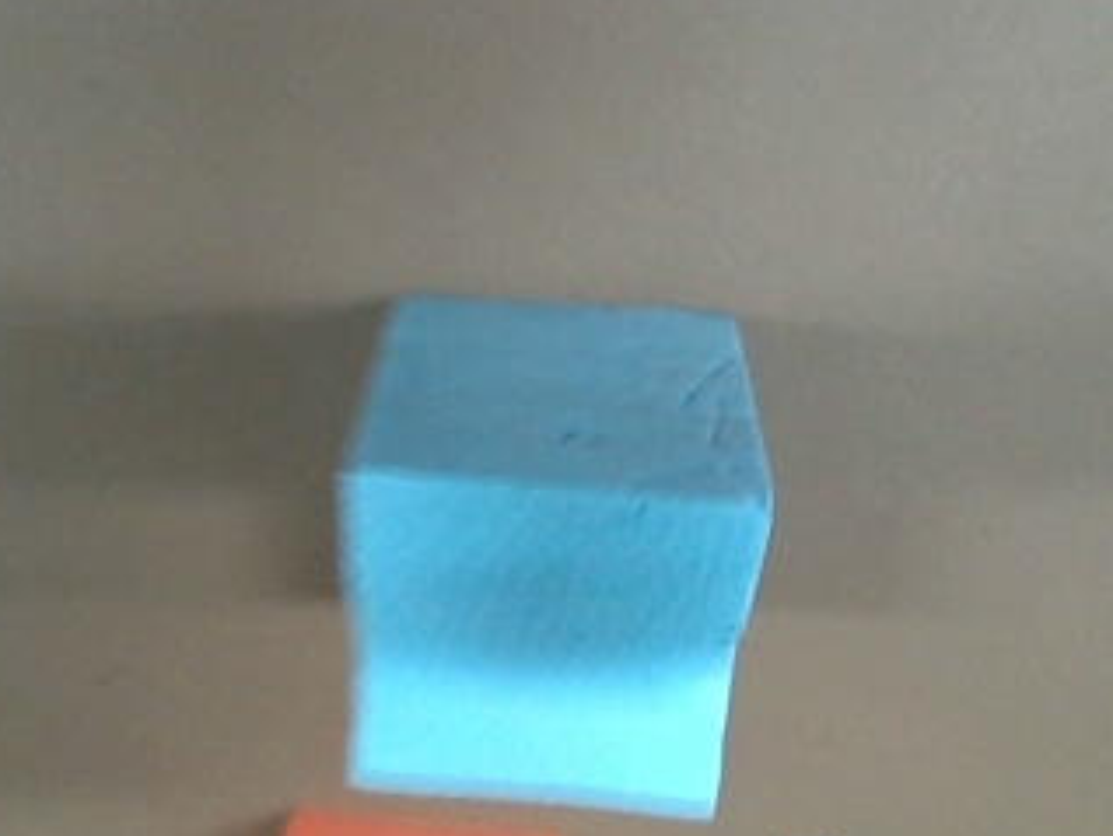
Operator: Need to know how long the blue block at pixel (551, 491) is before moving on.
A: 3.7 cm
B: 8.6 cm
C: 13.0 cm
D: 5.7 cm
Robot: B
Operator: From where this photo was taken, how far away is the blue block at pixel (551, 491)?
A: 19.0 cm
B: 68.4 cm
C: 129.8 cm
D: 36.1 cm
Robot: A
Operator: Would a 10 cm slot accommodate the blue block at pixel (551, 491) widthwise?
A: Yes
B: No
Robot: A
